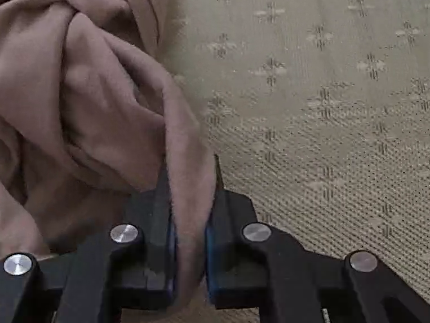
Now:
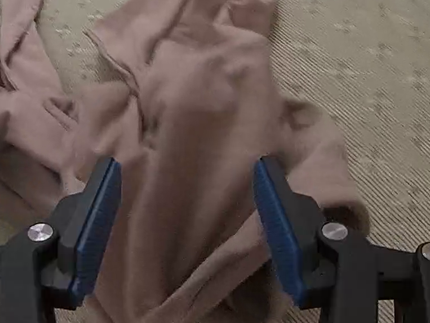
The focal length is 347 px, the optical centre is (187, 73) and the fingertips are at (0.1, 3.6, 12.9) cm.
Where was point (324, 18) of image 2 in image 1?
[242, 5]
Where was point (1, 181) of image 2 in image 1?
out of view
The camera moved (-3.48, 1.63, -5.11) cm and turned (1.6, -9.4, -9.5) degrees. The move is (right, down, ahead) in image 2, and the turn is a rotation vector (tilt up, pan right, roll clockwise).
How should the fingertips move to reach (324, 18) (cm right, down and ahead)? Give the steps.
Same point in image 1: (242, 5)
Lens distortion: too large to triangulate
Depth ≈ 27.4 cm
Right of the camera ≈ 11.6 cm
Down from the camera ≈ -4.6 cm
From the fingertips = (right, down, depth) − fingertips = (11.6, -4.6, 27.4) − (0.1, 3.6, 12.9) = (11.5, -8.2, 14.5) cm
Would the fingertips close on that exact spot? no
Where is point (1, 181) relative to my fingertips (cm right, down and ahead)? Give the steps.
Same point in image 1: out of view, so can't triangulate
Depth ≈ 26.5 cm
Right of the camera ≈ -16.4 cm
Down from the camera ≈ 9.6 cm
From the fingertips = (right, down, depth) − fingertips = (-16.4, 9.6, 26.5) − (0.1, 3.6, 12.9) = (-16.5, 6.0, 13.6) cm
Would the fingertips close on that exact spot? no
